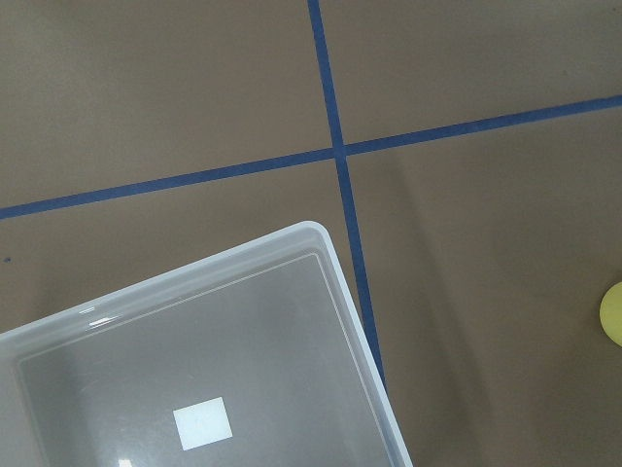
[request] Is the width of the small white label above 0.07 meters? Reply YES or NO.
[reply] NO.
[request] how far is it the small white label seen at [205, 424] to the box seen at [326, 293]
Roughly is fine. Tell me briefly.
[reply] Looks like 0.15 meters.
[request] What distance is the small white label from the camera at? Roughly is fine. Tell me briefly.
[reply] Around 0.38 meters.
